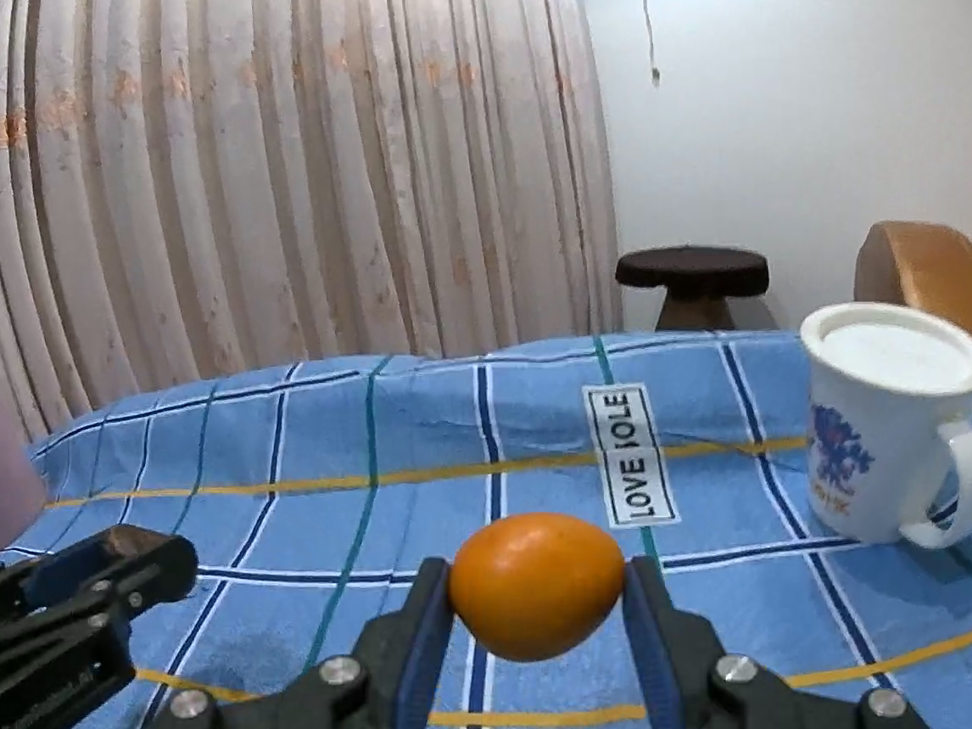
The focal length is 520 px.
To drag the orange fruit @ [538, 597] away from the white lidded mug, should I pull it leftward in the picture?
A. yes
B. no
A
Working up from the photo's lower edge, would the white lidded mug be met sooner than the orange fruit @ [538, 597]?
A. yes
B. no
B
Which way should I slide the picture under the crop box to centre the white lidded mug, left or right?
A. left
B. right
A
